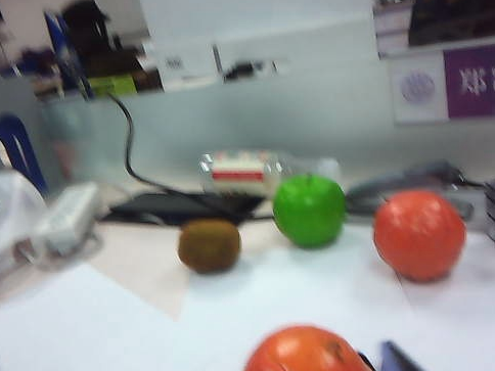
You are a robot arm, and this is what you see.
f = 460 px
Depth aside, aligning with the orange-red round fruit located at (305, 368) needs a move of 48 mm right and 137 mm down.
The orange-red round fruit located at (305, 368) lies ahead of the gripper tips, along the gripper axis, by 91 mm.
